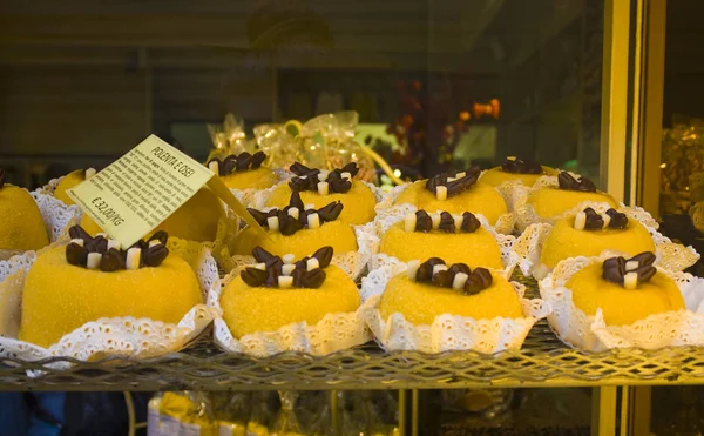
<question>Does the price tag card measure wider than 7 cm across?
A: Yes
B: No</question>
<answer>B</answer>
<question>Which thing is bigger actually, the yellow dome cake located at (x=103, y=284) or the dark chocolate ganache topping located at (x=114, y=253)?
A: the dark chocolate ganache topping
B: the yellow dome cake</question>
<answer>B</answer>
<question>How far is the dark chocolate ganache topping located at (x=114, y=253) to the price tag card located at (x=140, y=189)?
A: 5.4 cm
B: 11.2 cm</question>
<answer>A</answer>
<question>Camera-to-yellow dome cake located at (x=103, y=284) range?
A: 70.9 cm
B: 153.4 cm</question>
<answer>A</answer>
